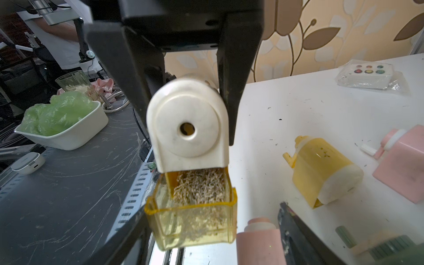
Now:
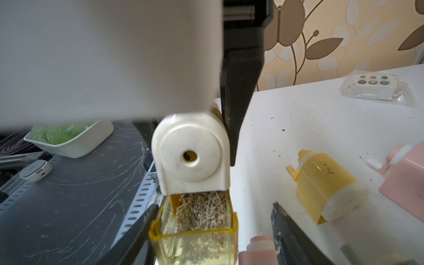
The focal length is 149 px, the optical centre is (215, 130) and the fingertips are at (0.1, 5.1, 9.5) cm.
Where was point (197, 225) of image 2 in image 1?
[195, 203]
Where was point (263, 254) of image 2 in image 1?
[260, 234]
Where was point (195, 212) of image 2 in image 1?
[193, 191]
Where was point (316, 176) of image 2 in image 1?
[312, 160]
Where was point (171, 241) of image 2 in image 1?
[168, 219]
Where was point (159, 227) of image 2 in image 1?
[155, 202]
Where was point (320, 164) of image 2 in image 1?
[317, 148]
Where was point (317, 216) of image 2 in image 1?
[313, 199]
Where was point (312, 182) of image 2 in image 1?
[309, 166]
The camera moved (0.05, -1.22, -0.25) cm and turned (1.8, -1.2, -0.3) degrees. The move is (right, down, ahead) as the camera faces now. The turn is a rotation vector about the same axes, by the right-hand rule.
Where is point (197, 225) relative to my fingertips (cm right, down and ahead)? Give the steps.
Match in image 1: (195, 203)
Lens distortion: small
Corrected for the turn = (195, 203) rotated by (-1.8, 1.2, 0.3) degrees = (197, 209)
Parallax in y = 209 - 225 = -16 px
Pixels from centre = 209 - 130 = 79 px
Depth = (focal length · move down - pixels from centre · move ahead) / parallax = (149 · (-1.22) - 79 · (-0.25)) / (-16) = (-181.78 - (-19.75)) / (-16) = -162.03 / (-16) = 10.1 cm
Right of the camera ≈ -1.2 cm
Down from the camera ≈ 6.0 cm
From the fingertips = (right, down, depth) - fingertips = (-1.2, 6.0, 10.1) - (0.1, 5.1, 9.5) = (-1.3, 0.9, 0.6) cm
Between the fingers? maybe
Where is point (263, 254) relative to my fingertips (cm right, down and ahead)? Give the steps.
Match in image 1: (260, 234)
Lens distortion: small, but non-square pixels can throw off triangulation
Estimated depth ≈ 14.4 cm
Right of the camera ≈ 4.6 cm
Down from the camera ≈ 11.3 cm
From the fingertips = (right, down, depth) - fingertips = (4.6, 11.3, 14.4) - (0.1, 5.1, 9.5) = (4.5, 6.2, 4.9) cm
Between the fingers? no
